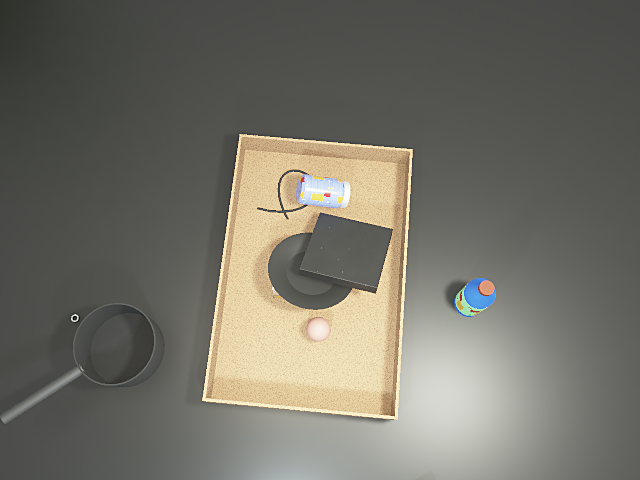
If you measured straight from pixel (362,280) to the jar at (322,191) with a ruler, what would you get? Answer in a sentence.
The direct distance between pixel (362,280) and the jar at (322,191) works out to 0.23m.
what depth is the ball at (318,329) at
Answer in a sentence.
In this image, the depth of the ball at (318,329) is roughly 1.37m.
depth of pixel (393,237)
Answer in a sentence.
The distance from the camera to pixel (393,237) comes out to 1.48m.
